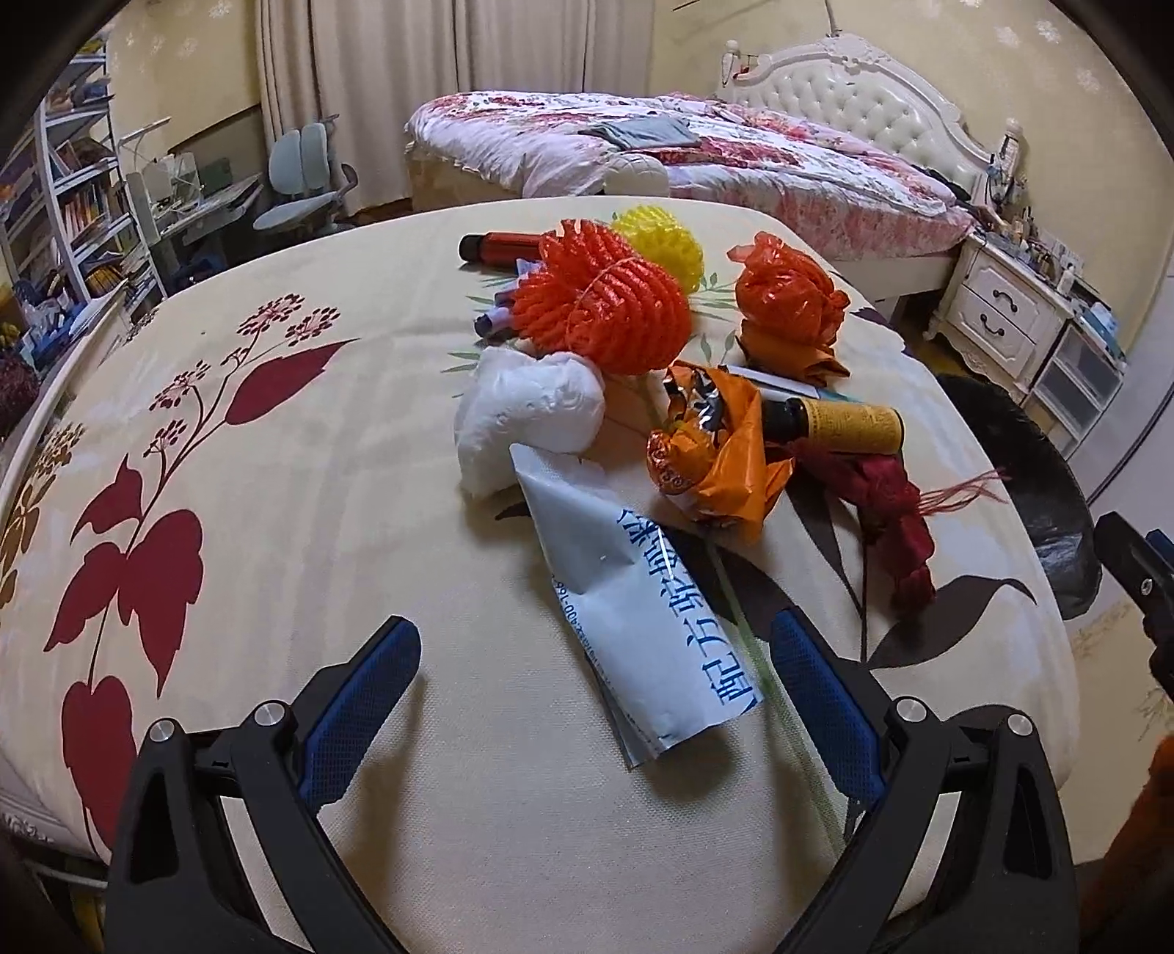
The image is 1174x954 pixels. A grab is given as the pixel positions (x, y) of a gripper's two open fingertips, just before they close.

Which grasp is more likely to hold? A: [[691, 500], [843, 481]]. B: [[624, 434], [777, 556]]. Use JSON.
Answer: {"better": "B", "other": "finger_hits_object"}

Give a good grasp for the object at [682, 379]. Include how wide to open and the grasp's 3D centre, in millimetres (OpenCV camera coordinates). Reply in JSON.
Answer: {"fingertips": [[609, 431], [811, 523]], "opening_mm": 76, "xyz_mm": [40, -6, 146]}

